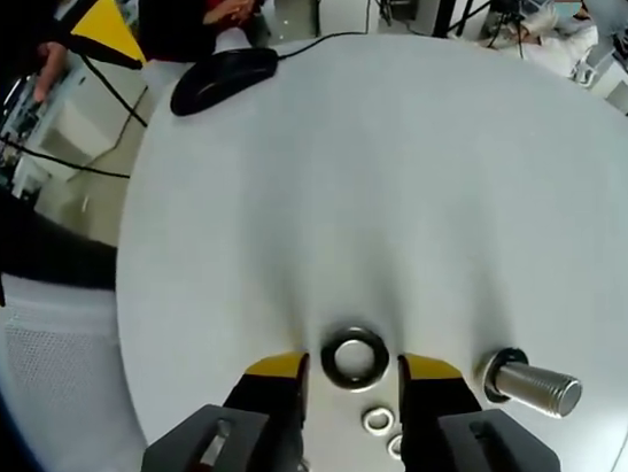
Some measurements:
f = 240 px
Input: Which of the large washer at (331, 358) and the large bolt at (529, 386) is the camera farther from?
Output: large washer
Input: Compute the norm of the vector from the large washer at (331, 358) to the spot at pixel (305, 146). Use centimetres. Leave out the unit.
Output: 13.1
Input: From the camera, how far is the spot at pixel (305, 146)? Use centimetres. Leave out the unit.
Output: 15.6
Input: the camera and the spot at pixel (468, 271) more than 20 cm apart? (Y/N)
Output: N
Input: What's the depth of the spot at pixel (502, 116) in this frame? Use centimetres. Leave out the unit.
Output: 14.6
Input: Is distance camera to the spot at pixel (458, 121) smaller than 40 cm? (Y/N)
Output: Y
Input: Roughly how far is the large bolt at (529, 386) from the spot at pixel (146, 298) in the actual scene? Use centimetres. Leave out the unit.
Output: 23.3
Input: What's the distance from my viewpoint to the spot at pixel (425, 188)? Use centimetres. Leave out the unit.
Output: 13.6
